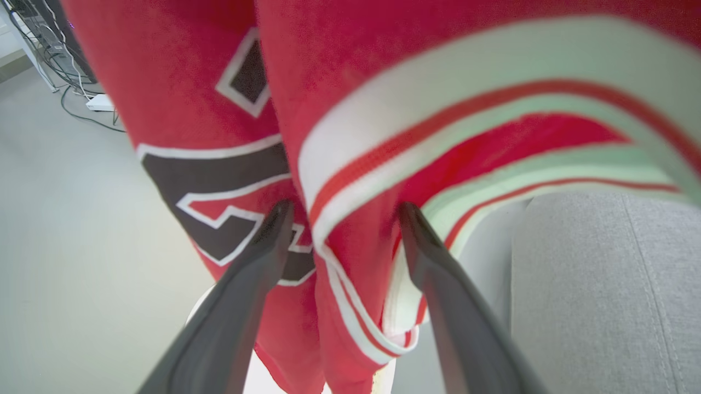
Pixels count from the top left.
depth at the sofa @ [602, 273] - 0.251 m
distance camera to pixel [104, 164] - 0.918 m
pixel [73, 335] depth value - 0.551 m
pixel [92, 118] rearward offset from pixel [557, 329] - 0.852 m
